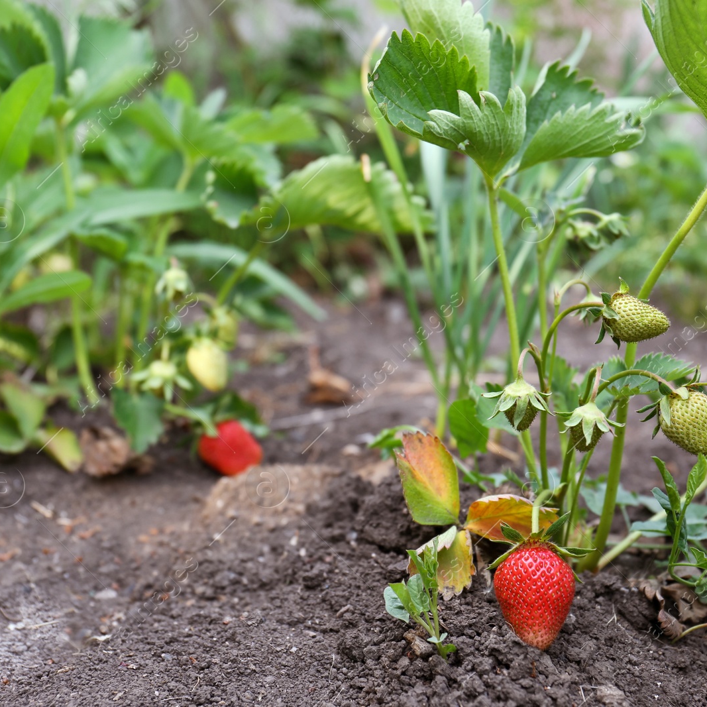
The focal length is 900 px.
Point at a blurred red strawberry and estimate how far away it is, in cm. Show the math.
Location: (230, 448)
Endpoints: (198, 445), (262, 452)
Apparent span = √((262 - 198)² + (452 - 445)²) = 64 px
Real span ≈ 3.4 cm
Depth = focal length × real span / apparent span = 900 × 3.4 / 64 = 47.8 cm
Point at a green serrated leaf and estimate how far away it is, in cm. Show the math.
Location: (334, 199)
Endpoints: (248, 214), (421, 199)
Apparent span = √((421 - 248)² + (214 - 199)²) = 174 px
Real span ≈ 8.5 cm
Depth = focal length × real span / apparent span = 900 × 8.5 / 174 = 44.0 cm
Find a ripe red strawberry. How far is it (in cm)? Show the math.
Location: (535, 592)
Endpoints: (531, 540), (541, 650)
Apparent span = √((541 - 531)² + (650 - 540)²) = 110 px
Real span ≈ 3.6 cm
Depth = focal length × real span / apparent span = 900 × 3.6 / 110 = 29.5 cm
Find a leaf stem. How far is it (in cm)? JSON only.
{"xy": [631, 362], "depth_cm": 31.6}
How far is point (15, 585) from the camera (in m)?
0.379
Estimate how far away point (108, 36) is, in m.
0.485
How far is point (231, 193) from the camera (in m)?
0.452
